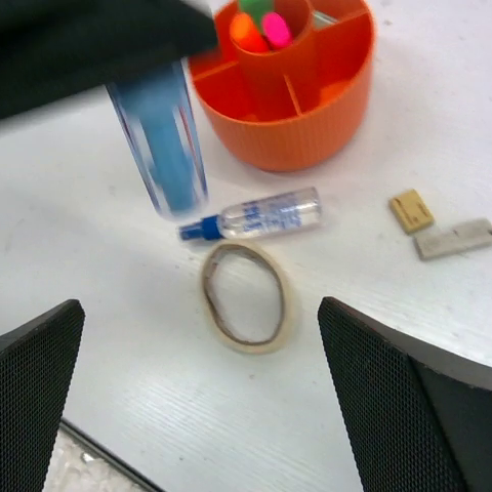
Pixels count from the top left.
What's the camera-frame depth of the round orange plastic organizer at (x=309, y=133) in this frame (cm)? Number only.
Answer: 31.2
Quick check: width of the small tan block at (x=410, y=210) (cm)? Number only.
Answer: 2.5
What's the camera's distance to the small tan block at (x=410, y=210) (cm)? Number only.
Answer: 32.7
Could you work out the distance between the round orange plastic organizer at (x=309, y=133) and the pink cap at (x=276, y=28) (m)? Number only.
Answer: 0.079
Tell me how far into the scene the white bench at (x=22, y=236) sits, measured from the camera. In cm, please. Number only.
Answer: 46.7
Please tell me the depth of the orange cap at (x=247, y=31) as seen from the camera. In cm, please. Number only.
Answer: 29.1
